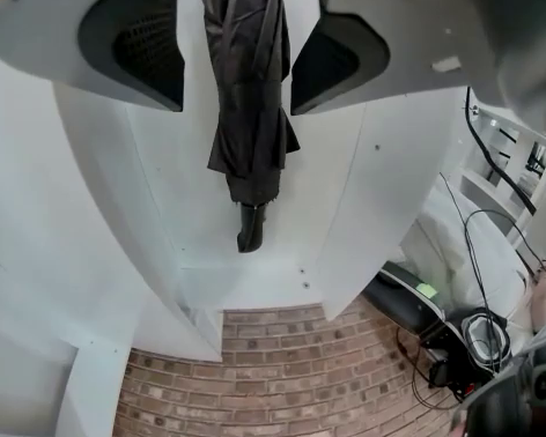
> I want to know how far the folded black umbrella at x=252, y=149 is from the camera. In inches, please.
It's about 5 in away.
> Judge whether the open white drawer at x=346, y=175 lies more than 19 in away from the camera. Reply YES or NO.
NO
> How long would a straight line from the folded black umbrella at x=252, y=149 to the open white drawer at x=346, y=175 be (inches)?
They're about 6 in apart.
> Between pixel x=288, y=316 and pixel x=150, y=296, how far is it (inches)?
Estimated: 30 in.
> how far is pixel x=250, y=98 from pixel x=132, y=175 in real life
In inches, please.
I get 6 in.
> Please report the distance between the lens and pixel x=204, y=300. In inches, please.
Around 11 in.
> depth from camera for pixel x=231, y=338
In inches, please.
26 in, roughly.
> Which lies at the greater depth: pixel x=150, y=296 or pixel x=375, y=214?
Pixel x=375, y=214 is the farther one.
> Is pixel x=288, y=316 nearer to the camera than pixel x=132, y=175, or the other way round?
Pixel x=132, y=175 sits closer.
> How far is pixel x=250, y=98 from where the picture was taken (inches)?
4 in, roughly.
